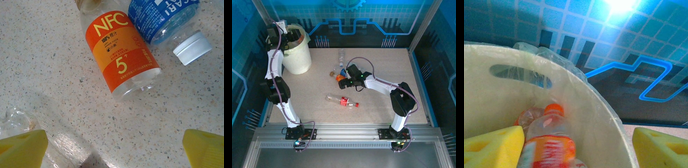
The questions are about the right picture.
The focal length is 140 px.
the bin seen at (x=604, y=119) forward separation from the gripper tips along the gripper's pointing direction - 5.7 centimeters
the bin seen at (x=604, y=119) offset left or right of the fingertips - 3.1 centimeters to the right
